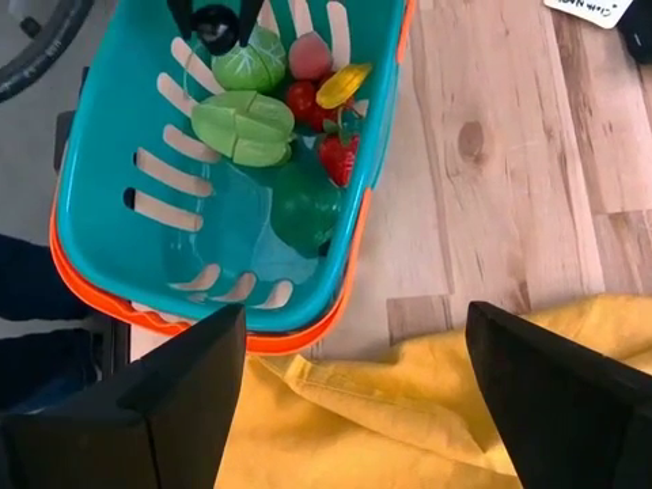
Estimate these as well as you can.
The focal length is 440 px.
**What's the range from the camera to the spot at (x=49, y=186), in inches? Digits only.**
53.9

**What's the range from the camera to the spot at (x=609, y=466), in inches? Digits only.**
2.4

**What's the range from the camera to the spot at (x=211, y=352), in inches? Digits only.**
3.2

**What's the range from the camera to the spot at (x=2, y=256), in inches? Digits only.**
32.1

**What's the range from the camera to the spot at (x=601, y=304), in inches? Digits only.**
10.0

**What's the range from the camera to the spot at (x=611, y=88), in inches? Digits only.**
11.5

